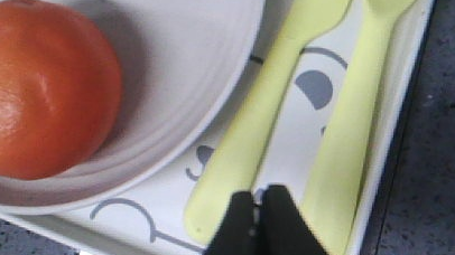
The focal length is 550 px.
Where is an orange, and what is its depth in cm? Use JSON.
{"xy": [25, 81], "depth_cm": 19.7}
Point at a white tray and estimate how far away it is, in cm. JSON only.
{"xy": [131, 229], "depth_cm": 24.1}
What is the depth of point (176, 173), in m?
0.241
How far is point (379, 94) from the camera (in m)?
0.221
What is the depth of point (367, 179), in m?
0.216
